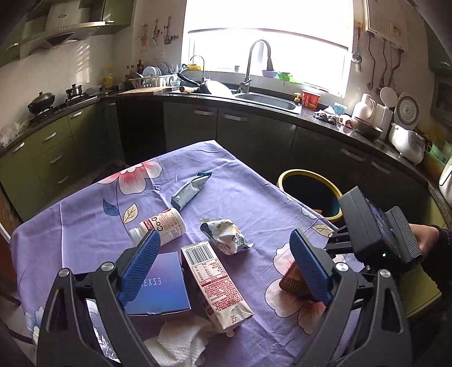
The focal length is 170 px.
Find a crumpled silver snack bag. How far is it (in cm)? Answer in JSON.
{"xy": [226, 234], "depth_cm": 24.7}
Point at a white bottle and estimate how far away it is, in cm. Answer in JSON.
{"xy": [163, 225], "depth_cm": 23.8}
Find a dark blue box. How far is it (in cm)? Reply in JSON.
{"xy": [163, 284], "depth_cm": 15.8}
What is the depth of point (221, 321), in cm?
13.3
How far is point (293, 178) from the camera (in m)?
0.560
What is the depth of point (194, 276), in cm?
17.2
